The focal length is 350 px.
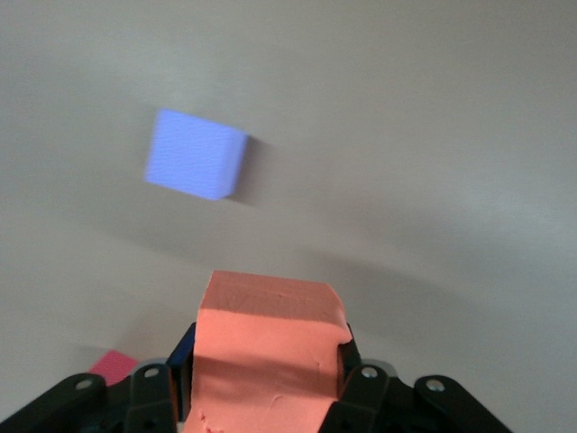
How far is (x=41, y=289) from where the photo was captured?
1.230ft

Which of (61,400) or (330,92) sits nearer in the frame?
(61,400)

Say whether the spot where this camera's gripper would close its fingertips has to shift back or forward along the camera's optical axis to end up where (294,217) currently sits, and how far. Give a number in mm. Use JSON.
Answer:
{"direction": "forward", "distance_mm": 176}

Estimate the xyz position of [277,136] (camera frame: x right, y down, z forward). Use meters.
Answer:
(-0.013, -0.078, 0.327)

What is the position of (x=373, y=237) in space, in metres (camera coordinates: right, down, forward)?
(0.080, 0.017, 0.339)

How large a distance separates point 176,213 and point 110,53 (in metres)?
0.16

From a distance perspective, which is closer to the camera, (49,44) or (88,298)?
(49,44)

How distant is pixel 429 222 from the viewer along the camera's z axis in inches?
13.09

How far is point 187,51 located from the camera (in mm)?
319

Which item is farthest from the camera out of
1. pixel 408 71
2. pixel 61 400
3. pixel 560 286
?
pixel 560 286

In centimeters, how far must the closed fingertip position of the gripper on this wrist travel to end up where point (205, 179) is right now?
16.2

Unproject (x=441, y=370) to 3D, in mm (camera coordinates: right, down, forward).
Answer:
(156, 156, 360)

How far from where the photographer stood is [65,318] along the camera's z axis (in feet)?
1.25

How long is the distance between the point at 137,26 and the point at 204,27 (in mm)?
62

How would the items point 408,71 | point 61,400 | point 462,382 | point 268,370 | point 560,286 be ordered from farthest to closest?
point 462,382, point 560,286, point 408,71, point 268,370, point 61,400

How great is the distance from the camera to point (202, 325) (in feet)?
0.46

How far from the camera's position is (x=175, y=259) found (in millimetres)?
357

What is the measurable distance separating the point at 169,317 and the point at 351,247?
205 millimetres

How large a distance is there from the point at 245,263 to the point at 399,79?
0.23 metres

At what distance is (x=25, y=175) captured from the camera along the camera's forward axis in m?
0.35

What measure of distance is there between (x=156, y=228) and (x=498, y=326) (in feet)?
1.17

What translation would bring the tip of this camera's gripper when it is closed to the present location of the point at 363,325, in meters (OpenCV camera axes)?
(0.084, 0.045, 0.192)

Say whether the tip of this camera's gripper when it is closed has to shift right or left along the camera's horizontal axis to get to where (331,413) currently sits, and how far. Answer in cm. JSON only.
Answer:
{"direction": "right", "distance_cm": 2.0}

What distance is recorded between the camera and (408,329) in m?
0.35

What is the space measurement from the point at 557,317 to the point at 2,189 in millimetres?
574

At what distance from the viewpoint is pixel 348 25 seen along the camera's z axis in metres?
0.30

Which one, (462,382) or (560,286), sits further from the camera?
(462,382)
